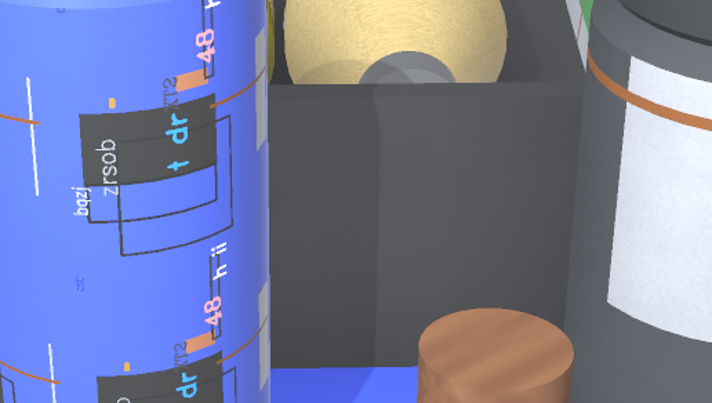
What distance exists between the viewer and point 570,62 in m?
0.61

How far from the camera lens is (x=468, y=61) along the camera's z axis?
1.690ft

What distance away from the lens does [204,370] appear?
33.8 cm

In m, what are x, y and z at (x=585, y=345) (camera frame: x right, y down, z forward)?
(0.049, 0.031, 0.373)

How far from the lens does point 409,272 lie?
43.1cm

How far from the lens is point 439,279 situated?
43.2cm

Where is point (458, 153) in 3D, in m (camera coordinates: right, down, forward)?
(0.025, -0.011, 0.416)

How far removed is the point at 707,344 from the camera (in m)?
0.35

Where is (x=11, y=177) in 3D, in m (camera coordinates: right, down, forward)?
(-0.063, -0.004, 0.315)

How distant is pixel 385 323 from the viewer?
43.7 cm

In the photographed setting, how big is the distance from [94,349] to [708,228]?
120mm

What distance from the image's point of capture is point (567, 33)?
0.64 m

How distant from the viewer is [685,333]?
1.148 ft
